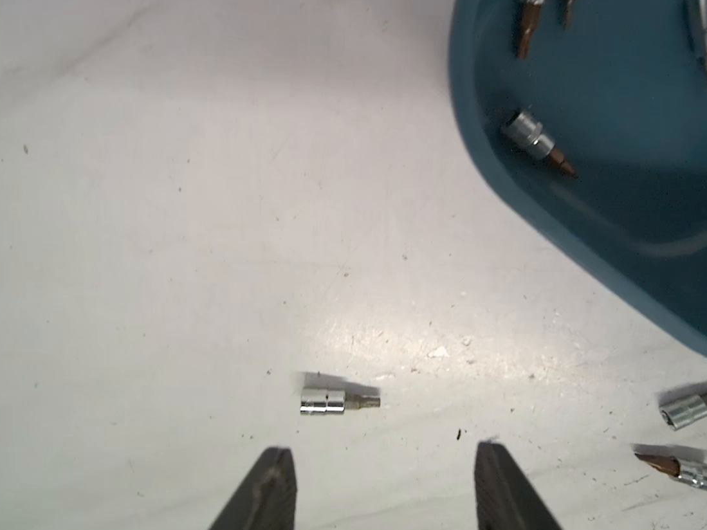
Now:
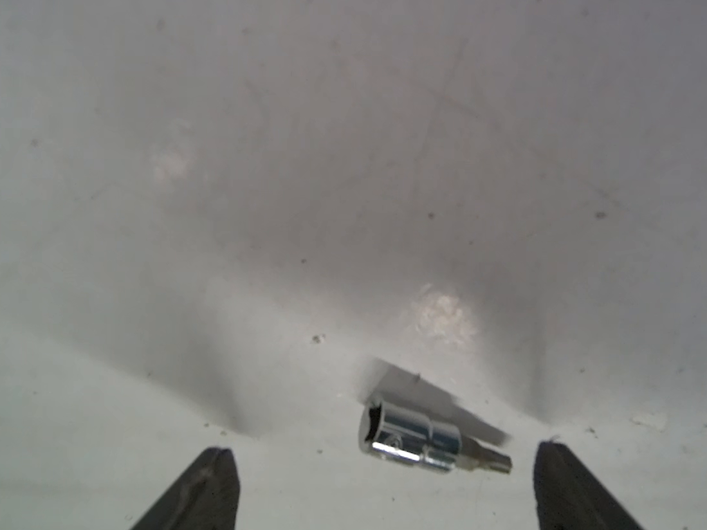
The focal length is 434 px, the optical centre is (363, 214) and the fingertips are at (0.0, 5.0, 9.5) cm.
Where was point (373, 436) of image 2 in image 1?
[301, 407]
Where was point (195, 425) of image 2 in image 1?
[237, 437]
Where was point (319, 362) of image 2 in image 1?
[274, 382]
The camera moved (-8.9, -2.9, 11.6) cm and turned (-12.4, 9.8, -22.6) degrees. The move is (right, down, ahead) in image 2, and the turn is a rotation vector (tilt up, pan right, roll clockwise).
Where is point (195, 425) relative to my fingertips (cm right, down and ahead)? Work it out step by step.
In image 1: (237, 437)
Lens distortion: small, but non-square pixels can throw off triangulation
Depth ≈ 10.7 cm
Right of the camera ≈ -4.2 cm
Down from the camera ≈ 4.9 cm
Offset = (right, down, depth) − fingertips = (-4.2, 4.9, 10.7) − (0.0, 5.0, 9.5) = (-4.2, -0.1, 1.2) cm
Between the fingers? maybe
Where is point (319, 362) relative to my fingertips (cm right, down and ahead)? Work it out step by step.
In image 1: (274, 382)
Lens distortion: small
Without the rotation = (274, 382) rotated by (12.4, -9.8, 22.6) degrees = (160, 229)
Parallax in x = 160 − 319 = -159 px
Pixels from centre = 160 − 363 = -203 px
Depth = (focal length × move right − pixels from centre × move ahead) ÷ parallax = (434 × (-8.9) − (-203) × 11.6) ÷ (-159) = (-3862.6 − (-2354.8)) ÷ (-159) = -1507.8 ÷ (-159) = 9.5 cm
Right of the camera ≈ -1.0 cm
Down from the camera ≈ 3.0 cm
Offset = (right, down, depth) − fingertips = (-1.0, 3.0, 9.5) − (0.0, 5.0, 9.5) = (-1.0, -2.0, 0.0) cm
Between the fingers? no
